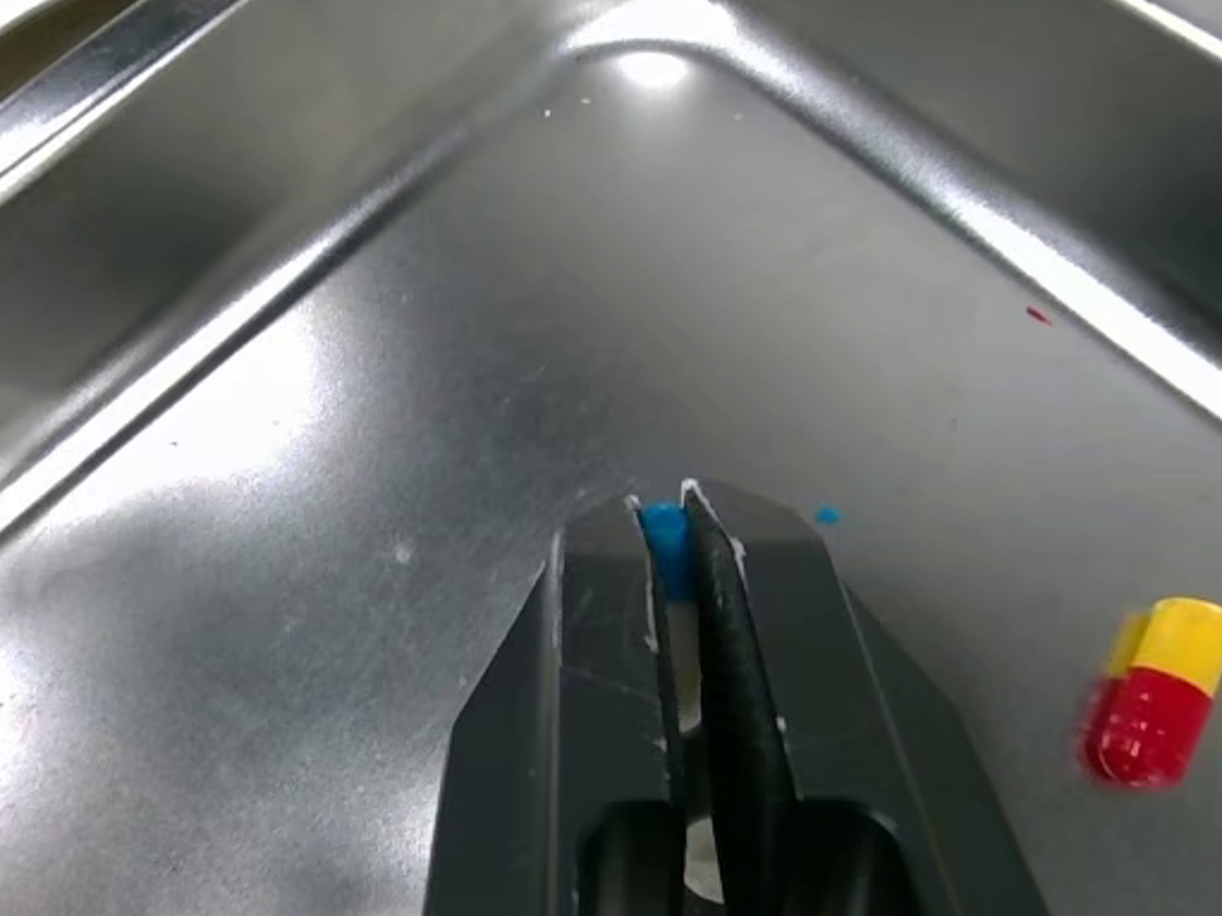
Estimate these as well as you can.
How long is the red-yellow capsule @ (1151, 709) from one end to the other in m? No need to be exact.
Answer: Approx. 0.02 m.
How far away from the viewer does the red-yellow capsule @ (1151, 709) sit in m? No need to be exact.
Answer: Approx. 0.09 m.
